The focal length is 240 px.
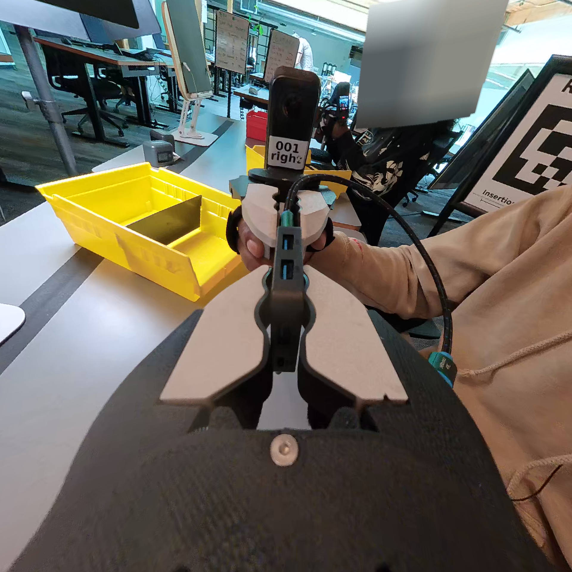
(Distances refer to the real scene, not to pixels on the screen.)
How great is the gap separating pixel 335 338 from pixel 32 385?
1.183ft

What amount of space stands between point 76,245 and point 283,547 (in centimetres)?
56.1

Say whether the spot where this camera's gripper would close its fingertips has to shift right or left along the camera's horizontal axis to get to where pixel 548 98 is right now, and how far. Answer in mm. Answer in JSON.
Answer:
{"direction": "right", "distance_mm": 533}

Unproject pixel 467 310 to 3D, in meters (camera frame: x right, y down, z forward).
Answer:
(0.263, 0.036, 0.348)

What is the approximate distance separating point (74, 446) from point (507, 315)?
0.50 meters

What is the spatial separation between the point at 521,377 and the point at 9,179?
2.91 meters

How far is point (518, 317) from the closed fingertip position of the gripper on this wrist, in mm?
316

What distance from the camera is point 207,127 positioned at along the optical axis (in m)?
1.24

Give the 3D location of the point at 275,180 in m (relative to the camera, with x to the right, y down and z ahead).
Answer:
(-0.010, -0.097, 0.221)

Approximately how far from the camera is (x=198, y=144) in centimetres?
97.6

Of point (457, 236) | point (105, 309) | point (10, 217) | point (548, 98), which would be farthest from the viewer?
point (10, 217)

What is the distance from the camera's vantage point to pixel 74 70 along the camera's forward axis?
7.808ft

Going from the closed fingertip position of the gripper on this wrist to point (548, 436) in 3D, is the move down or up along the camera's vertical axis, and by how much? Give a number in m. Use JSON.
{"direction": "down", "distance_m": 0.161}

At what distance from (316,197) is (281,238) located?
100 millimetres

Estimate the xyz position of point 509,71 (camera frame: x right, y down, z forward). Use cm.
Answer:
(419.5, -402.2, 449.7)

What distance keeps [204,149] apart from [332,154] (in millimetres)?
555

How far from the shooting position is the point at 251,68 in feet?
15.37

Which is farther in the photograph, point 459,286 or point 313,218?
point 459,286

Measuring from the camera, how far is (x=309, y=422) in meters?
0.30

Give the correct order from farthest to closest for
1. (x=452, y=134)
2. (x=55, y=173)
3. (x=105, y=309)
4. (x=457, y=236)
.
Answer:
(x=55, y=173), (x=452, y=134), (x=457, y=236), (x=105, y=309)

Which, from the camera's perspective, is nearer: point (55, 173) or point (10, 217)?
point (10, 217)

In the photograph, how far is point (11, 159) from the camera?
2007 mm

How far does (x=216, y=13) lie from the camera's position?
68.72 inches

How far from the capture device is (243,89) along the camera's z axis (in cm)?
251.0

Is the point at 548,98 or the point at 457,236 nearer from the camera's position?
the point at 457,236

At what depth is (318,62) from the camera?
4881 mm

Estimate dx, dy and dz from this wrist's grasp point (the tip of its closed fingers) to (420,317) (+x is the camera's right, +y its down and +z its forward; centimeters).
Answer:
(24.3, 6.5, 28.7)
